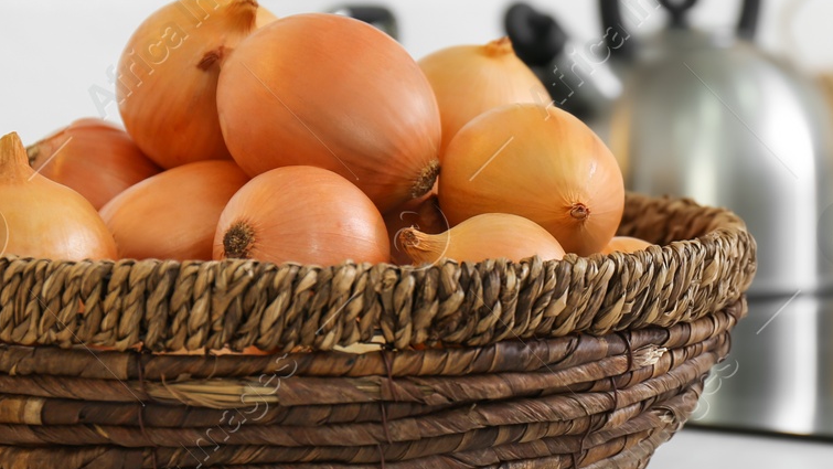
The depth of the yellow onion at (332, 107) is 89.1 centimetres.
The estimated depth of the stainless steel kettle from the camera is 138.1 centimetres.
The segment joining the woven storage basket at (242, 422) and the stainless steel kettle at (700, 98) has a length of 57.3 centimetres.
The estimated depth of the woven storage basket at (242, 422) from the camera is 83.7 centimetres.
Point (313, 76) sits 89.6 centimetres from the camera.
The range from the camera to point (589, 185) is 90.9 centimetres.
